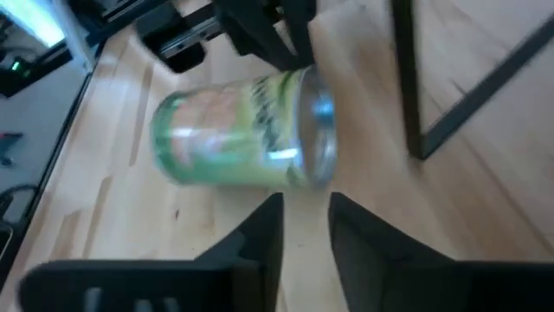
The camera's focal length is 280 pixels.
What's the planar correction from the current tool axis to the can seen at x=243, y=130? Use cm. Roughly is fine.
The gripper should go 3 cm left and 2 cm up.
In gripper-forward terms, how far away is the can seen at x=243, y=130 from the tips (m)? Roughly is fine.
About 0.04 m along the axis.
